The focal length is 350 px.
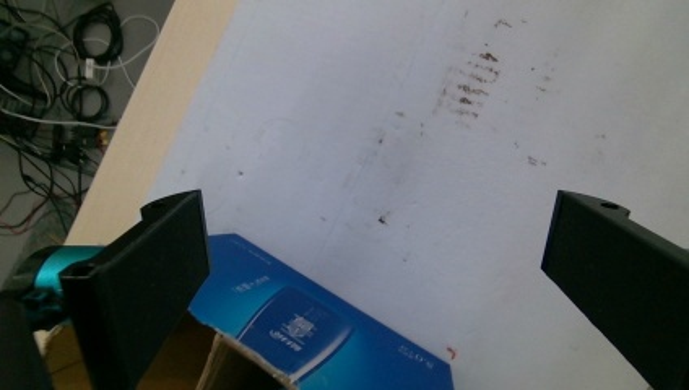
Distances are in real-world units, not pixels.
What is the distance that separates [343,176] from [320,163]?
27 millimetres

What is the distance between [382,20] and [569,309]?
31.7 cm

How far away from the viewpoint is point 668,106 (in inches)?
11.63

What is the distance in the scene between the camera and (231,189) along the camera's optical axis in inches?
14.67

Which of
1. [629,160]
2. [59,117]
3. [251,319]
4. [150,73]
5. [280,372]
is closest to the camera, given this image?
[280,372]

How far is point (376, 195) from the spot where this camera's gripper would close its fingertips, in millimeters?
229

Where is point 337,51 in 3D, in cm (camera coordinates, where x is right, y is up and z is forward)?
(-0.8, 14.6, 35.6)

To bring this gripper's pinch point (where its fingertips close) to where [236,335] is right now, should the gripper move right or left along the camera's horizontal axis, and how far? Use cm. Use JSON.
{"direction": "left", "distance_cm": 7.0}

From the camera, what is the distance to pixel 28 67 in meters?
1.325

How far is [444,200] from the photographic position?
12.92 inches

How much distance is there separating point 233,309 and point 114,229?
10.57 inches

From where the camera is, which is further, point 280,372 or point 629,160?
point 629,160

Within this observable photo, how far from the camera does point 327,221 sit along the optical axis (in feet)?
1.147

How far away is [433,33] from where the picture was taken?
0.338 m

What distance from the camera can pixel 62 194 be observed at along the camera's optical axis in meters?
1.277

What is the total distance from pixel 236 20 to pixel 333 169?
19.8cm

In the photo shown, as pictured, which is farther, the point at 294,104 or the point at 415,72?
the point at 294,104

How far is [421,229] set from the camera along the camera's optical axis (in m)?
0.331

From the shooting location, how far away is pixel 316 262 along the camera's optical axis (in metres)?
0.350

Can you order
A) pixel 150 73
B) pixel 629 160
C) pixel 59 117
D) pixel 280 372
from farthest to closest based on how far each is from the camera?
1. pixel 59 117
2. pixel 150 73
3. pixel 629 160
4. pixel 280 372

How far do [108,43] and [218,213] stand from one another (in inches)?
50.26

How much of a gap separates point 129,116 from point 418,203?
34.2 cm

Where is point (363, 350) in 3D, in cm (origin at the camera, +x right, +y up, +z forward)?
(1.4, -11.4, 26.0)

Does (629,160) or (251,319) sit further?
(629,160)

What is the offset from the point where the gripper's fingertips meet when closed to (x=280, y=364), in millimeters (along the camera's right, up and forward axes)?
(-44, -84, 77)

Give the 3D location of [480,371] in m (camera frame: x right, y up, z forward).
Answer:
(0.121, -0.158, 0.315)

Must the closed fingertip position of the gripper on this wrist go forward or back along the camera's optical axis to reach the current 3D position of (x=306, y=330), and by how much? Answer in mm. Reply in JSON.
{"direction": "forward", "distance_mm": 130}
